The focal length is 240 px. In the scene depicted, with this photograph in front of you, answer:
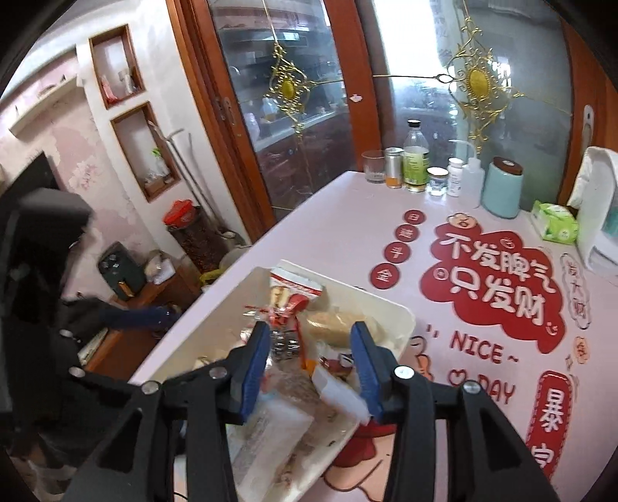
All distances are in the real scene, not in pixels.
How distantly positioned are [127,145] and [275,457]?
1.666 m

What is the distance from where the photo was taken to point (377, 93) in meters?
0.536

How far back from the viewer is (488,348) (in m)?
0.263

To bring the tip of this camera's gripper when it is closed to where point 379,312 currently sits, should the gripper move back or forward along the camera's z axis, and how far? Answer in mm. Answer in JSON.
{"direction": "forward", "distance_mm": 159}

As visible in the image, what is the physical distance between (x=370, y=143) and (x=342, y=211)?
0.274 m

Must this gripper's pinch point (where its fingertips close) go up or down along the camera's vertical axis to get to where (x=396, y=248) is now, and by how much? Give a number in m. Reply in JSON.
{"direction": "up", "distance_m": 0.072}

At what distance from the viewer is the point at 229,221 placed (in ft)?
4.930

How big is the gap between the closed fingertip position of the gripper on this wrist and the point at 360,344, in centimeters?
3.4

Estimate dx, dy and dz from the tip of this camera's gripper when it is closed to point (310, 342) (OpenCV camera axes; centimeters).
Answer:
(-0.1, 6.9, 18.5)

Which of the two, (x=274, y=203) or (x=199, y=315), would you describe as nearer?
(x=199, y=315)

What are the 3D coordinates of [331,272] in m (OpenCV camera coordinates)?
(0.040, 0.013, 0.444)

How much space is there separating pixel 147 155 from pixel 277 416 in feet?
5.348

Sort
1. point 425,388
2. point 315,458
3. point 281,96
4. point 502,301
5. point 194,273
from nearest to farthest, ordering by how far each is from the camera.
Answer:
point 425,388 → point 315,458 → point 502,301 → point 281,96 → point 194,273

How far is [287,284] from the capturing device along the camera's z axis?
34.9cm

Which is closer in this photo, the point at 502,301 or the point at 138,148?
the point at 502,301

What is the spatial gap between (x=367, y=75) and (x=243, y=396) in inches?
29.29

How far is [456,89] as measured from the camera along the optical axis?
0.394m

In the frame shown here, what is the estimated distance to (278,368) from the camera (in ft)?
0.958

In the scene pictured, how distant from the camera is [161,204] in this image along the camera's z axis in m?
1.278

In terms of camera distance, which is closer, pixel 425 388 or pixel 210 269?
pixel 425 388

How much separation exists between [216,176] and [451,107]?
1236 millimetres

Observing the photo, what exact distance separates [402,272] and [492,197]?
346mm

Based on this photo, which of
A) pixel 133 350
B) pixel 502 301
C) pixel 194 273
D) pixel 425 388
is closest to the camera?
pixel 425 388

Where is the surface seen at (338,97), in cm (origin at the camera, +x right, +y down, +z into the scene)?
(9.2, -55.6, 63.0)

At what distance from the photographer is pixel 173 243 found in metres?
1.424

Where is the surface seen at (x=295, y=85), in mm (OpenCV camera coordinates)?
(-54, -653, 670)

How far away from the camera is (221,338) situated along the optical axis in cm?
33.4
